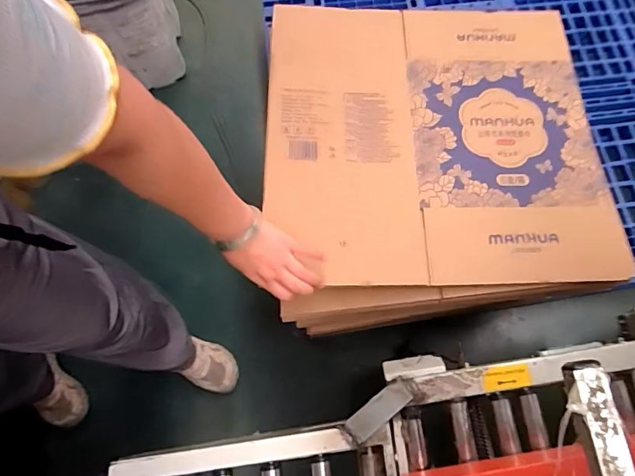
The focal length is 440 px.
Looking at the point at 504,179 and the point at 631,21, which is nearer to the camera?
the point at 504,179

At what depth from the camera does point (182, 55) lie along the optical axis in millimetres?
1491

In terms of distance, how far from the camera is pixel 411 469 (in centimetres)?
65.5

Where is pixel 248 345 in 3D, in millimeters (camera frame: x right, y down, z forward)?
(-195, 318, 1365)

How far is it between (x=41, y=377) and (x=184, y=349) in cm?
32.4

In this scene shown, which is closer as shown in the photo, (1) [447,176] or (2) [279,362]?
(1) [447,176]

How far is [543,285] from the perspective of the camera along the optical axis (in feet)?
2.26

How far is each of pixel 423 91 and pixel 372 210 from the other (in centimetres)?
27.3

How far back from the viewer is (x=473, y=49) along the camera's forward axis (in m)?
0.83

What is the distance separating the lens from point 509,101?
794 millimetres

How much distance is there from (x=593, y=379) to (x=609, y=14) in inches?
61.52

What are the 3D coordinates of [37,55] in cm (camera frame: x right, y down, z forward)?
(-15.1, -10.1, 25.8)

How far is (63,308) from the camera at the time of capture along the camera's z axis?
0.67 m

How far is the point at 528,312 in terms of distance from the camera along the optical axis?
46.59 inches

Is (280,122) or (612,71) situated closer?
(280,122)

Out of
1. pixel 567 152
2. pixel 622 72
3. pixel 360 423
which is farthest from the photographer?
pixel 622 72

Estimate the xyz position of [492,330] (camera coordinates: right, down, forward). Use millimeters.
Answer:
(515, 267, 1228)

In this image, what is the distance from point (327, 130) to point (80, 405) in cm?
97.5

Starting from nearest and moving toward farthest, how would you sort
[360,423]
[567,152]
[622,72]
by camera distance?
[360,423] < [567,152] < [622,72]

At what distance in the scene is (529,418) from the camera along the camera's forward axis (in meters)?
0.65

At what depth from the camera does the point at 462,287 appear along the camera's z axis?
68.5 centimetres

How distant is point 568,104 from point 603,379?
67.5 cm

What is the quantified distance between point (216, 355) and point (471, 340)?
0.72m
